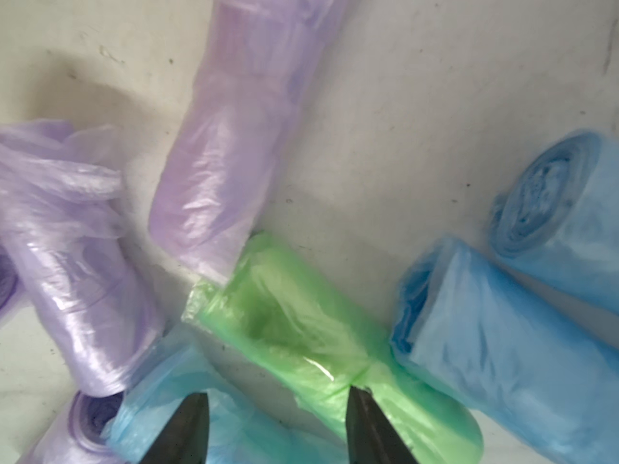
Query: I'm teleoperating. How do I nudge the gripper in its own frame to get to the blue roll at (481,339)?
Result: 59 mm to the right, 19 mm up and 8 mm forward
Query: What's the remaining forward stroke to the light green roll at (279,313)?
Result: Roughly 26 mm
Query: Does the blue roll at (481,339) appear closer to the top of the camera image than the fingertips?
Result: Yes
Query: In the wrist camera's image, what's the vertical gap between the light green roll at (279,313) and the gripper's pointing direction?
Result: 12 mm up
